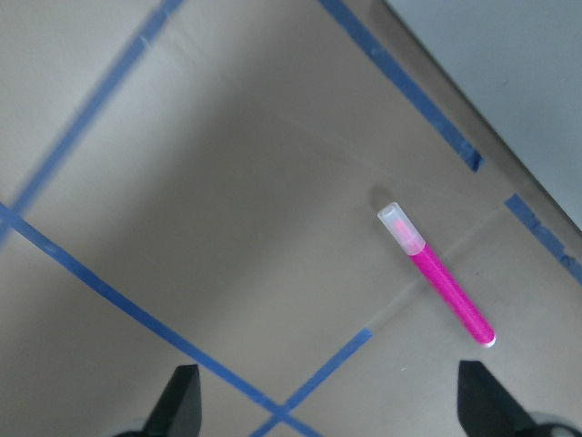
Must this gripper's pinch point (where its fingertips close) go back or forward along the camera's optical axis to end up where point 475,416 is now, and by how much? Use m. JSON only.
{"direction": "back", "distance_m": 0.029}

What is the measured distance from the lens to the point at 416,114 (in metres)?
0.27

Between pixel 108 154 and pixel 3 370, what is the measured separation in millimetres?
194

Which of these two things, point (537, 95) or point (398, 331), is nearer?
point (537, 95)

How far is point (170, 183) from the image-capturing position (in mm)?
280

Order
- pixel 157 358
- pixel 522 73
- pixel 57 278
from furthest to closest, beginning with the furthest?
pixel 157 358
pixel 57 278
pixel 522 73

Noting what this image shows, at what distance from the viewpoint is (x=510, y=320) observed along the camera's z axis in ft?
1.04

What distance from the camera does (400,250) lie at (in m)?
0.30

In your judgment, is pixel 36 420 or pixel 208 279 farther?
pixel 36 420

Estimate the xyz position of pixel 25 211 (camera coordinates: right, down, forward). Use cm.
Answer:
(-18.1, -0.6, 28.4)

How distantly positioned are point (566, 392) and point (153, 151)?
1.202 ft

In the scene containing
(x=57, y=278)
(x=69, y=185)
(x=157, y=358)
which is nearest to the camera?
(x=69, y=185)

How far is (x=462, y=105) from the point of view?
0.876 ft

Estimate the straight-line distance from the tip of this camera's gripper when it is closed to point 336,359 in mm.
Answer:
172

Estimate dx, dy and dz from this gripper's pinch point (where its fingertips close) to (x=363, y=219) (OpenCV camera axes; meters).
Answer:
(0.036, -0.058, 0.129)

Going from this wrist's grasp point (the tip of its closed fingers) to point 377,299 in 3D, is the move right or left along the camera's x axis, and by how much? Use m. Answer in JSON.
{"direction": "right", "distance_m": 0.049}

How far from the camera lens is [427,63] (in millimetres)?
259

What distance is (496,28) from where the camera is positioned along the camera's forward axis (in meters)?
0.24

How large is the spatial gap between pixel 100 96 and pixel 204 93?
64 millimetres

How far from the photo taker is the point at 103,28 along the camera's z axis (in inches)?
9.83

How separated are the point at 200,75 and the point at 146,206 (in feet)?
0.31

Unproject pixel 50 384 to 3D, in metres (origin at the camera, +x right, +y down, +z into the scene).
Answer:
(-0.188, 0.127, 0.326)

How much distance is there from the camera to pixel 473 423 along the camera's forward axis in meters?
0.13

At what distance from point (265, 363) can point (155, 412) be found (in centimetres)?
21.7

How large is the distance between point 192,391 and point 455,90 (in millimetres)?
230

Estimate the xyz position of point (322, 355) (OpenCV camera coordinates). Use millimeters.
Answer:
(22, 103, 322)

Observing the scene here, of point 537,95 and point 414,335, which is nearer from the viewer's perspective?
point 537,95
